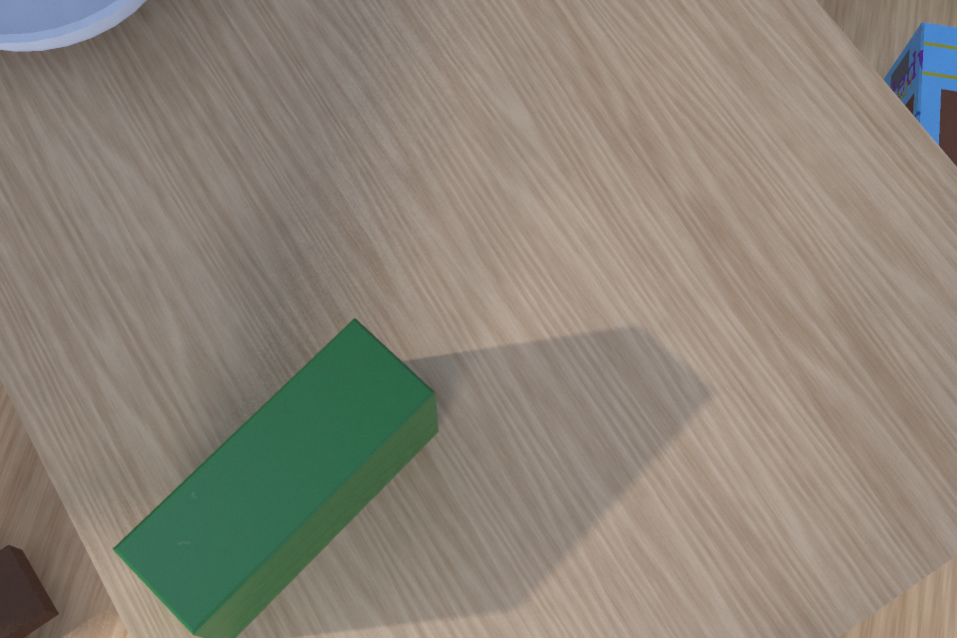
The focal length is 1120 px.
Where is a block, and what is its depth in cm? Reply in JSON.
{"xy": [282, 485], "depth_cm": 26.6}
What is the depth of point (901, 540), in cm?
30.7
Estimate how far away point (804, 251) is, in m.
0.335
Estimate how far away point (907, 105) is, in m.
0.413
